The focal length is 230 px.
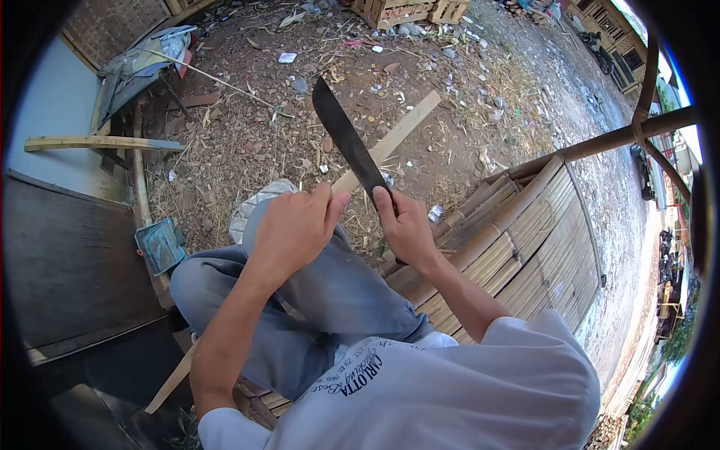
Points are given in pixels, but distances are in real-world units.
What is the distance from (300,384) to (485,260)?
1.880ft

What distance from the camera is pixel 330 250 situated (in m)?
0.307

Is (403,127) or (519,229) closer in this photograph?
(403,127)

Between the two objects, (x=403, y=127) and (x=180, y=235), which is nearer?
(x=403, y=127)

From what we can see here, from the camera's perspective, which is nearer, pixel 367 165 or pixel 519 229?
pixel 367 165

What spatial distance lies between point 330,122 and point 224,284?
258mm

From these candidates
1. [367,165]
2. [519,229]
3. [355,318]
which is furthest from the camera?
[519,229]

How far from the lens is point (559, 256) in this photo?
2.063ft

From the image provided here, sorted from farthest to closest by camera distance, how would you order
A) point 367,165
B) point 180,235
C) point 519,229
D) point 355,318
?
point 180,235
point 519,229
point 355,318
point 367,165

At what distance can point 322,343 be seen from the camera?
1.250ft

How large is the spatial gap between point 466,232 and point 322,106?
950 mm

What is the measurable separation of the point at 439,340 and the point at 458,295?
171mm

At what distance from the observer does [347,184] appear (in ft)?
0.930

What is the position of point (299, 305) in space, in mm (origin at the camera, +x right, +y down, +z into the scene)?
(-82, 120, 308)

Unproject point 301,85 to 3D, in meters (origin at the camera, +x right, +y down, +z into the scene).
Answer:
(-0.359, -0.880, 1.268)

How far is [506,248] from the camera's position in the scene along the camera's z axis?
60.3 centimetres

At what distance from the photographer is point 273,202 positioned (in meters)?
0.252

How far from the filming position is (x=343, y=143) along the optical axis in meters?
0.264

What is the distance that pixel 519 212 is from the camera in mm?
628

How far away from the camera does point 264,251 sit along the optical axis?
229mm

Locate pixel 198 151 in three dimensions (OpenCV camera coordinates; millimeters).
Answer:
(-982, -434, 1136)

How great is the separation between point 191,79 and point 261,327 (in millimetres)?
1923

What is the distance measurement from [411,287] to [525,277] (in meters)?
0.429
